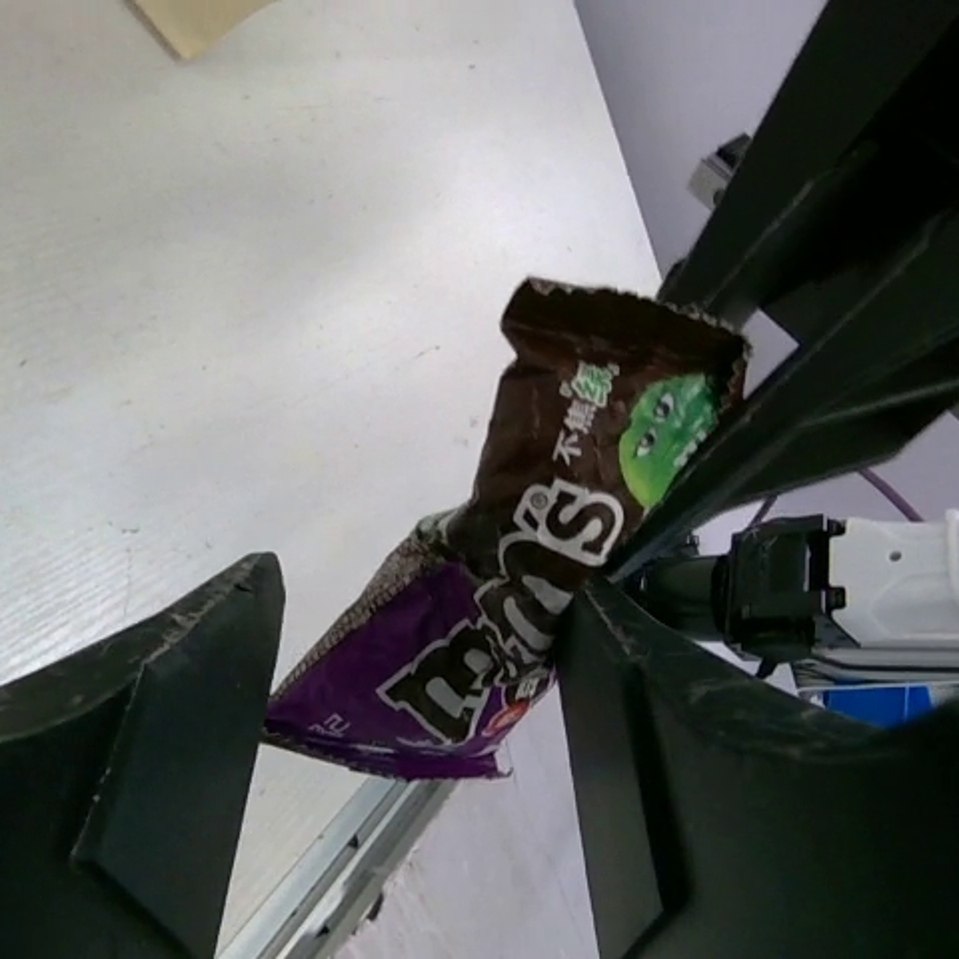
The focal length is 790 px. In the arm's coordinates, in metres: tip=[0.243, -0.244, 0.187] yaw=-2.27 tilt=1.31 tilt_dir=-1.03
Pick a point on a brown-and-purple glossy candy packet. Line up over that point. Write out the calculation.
Brown-and-purple glossy candy packet: at (538, 570)
Where the gripper would land: (414, 575)
Error right in the image ≈ -0.005 m, ignoring height (the point only appears right of the landing spot because of the viewpoint)
Error up in the image ≈ -0.003 m
Image right, in the arm's axes = (cos(yaw), sin(yaw)) = (cos(-2.27), sin(-2.27)) = (-0.644, -0.765)
Image up, in the arm's axes = (-sin(yaw), cos(yaw)) = (0.765, -0.644)
Move = error right × image right + error up × image up = -0.005 × (-0.644, -0.765) + (-0.003) × (0.765, -0.644) = (0.001, 0.006) m
Target = tip + move = (0.243, -0.244) + (0.001, 0.006) = (0.244, -0.238) m
Length of the move = √(0.001² + 0.006²) = 0.006 m
Lined up already (within 0.02 m)? 0.006 < 0.02, so yes
